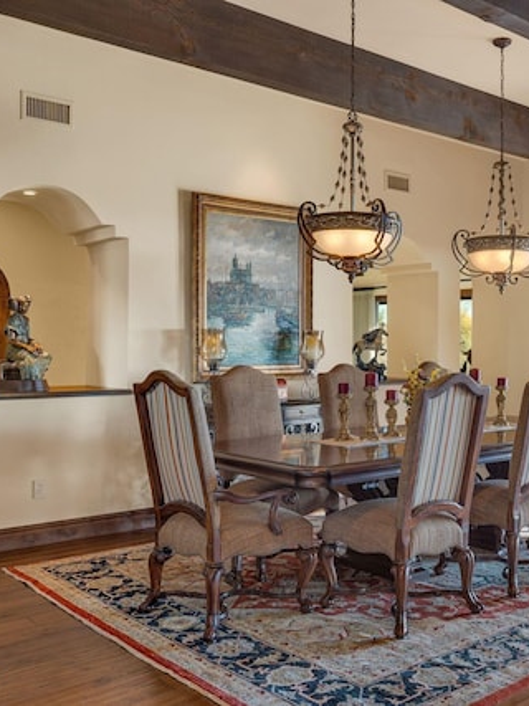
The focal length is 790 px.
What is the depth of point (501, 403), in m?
4.996
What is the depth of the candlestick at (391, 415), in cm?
434.4
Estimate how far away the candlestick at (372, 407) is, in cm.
428.5
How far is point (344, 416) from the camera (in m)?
4.105
